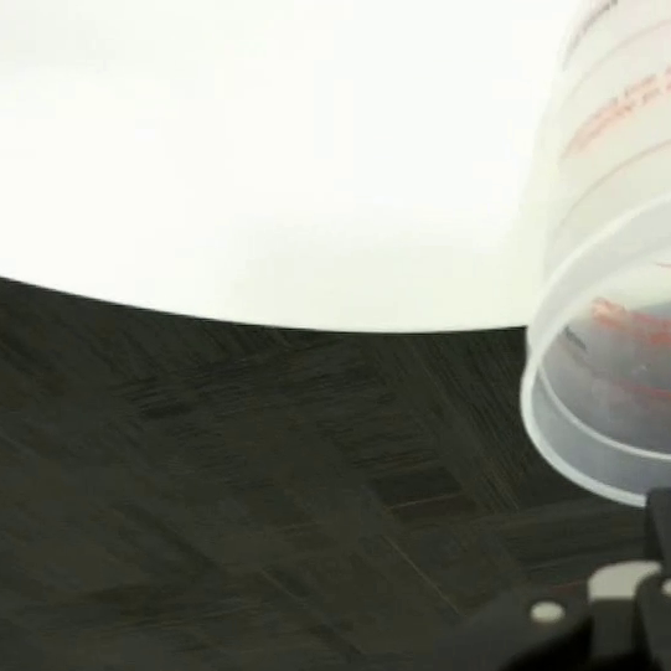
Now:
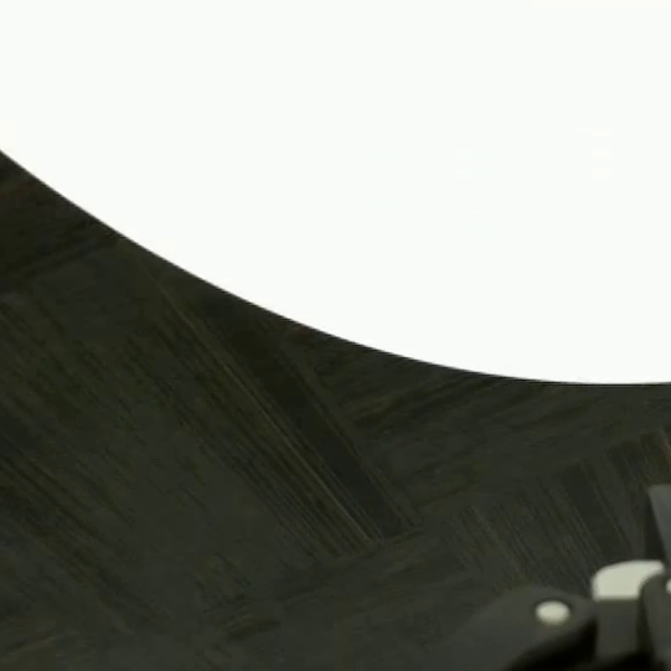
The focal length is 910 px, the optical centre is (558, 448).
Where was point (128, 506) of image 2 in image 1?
hidden
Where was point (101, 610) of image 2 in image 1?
[3, 375]
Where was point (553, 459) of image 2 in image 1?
hidden
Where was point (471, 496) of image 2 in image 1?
hidden
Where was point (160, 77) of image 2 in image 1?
out of view
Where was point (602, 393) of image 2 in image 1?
hidden
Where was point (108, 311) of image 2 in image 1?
out of view
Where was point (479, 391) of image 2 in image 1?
hidden
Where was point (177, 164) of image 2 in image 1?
out of view
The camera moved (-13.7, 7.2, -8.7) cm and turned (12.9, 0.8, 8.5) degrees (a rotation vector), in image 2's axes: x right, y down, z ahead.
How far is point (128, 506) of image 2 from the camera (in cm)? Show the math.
Match in image 1: hidden, so can't triangulate
Estimated depth ≈ 137.4 cm
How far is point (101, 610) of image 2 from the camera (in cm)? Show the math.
Match in image 1: (3, 375)
Lens distortion: small
With the camera's turn undone = (3, 375) rotated by (-12.9, -0.8, -8.5) degrees = (-14, 667)
Shift in x = -14 - 101 = -115 px
Pixels from centre = -14 - 558 = -572 px
Depth = (focal length × move right - pixels from centre × move ahead) / shift = (910 × (-13.7) - (-572) × (-8.7)) / (-115) = (-12467 - 4976.4) / (-115) = -17443.4 / (-115) = 151.7 cm
